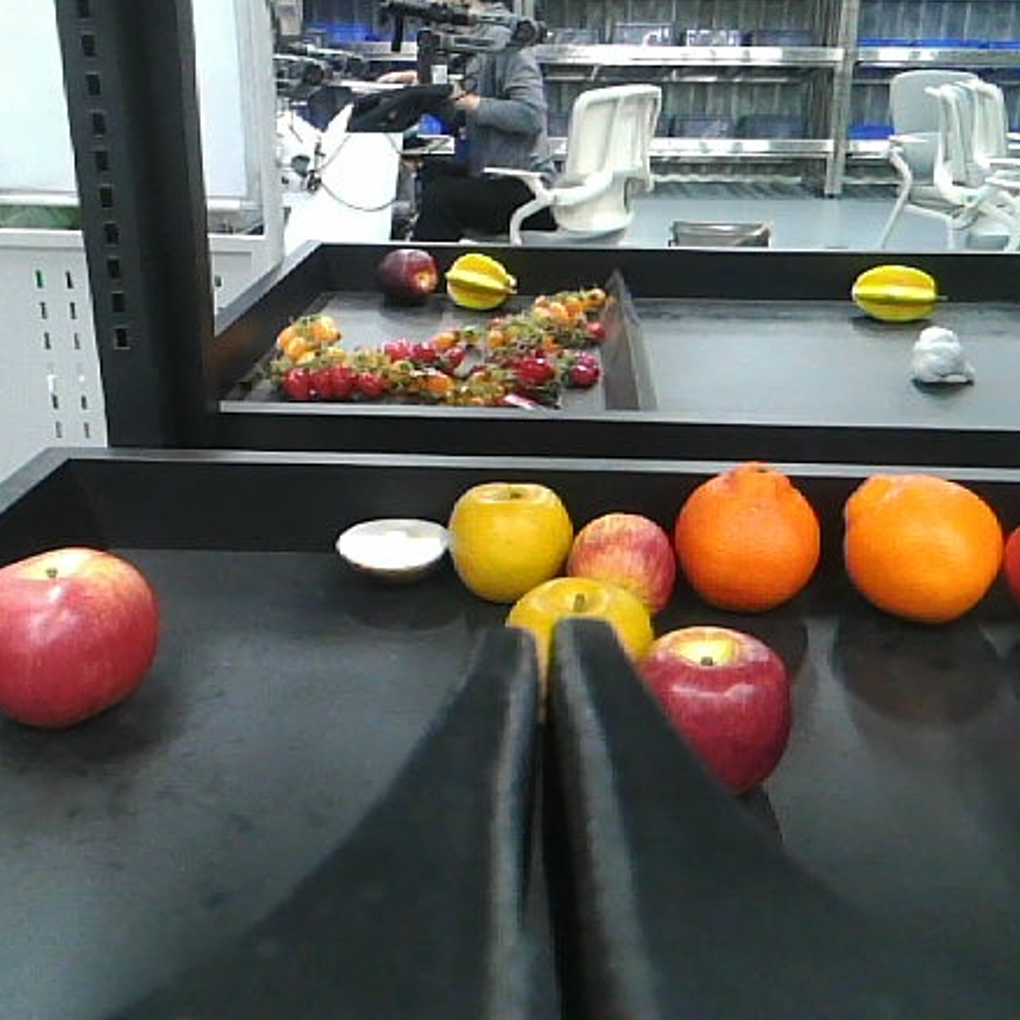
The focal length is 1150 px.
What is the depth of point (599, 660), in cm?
10.7
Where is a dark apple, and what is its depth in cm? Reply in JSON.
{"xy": [720, 683], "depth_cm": 55.9}
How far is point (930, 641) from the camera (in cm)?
73.7
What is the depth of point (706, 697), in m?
0.556
